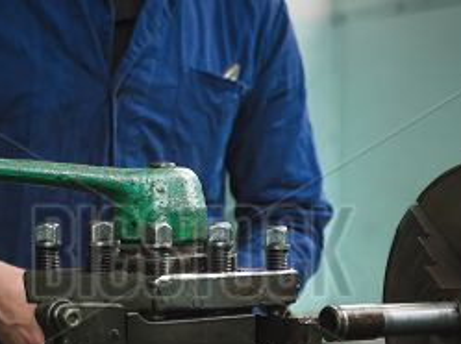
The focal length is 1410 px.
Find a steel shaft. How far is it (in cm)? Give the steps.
Location: (387, 319)
Opposite edges: (319, 322), (460, 315)
Size in the image = sqrt((460 - 319)**2 + (322 - 315)**2) = 141 px
True size ~ 11.5 cm
Distance = focal length * true size / size in the image = 1410 * 11.5 / 141 = 115.0 cm
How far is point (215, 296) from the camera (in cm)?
110.9
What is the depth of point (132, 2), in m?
1.63
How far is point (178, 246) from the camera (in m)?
1.14
